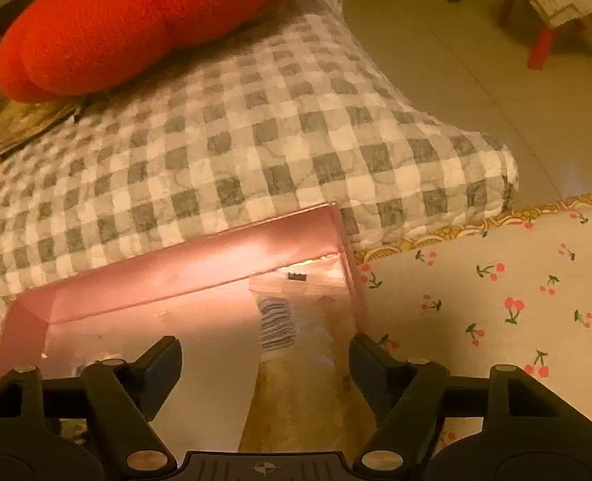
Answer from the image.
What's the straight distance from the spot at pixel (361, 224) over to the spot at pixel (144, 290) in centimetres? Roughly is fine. 15 cm
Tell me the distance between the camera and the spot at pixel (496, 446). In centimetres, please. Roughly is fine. 6 cm
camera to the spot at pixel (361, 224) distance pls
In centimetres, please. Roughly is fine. 25 cm
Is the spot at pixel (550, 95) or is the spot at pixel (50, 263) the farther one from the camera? the spot at pixel (550, 95)
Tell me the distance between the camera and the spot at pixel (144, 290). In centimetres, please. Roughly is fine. 26 cm
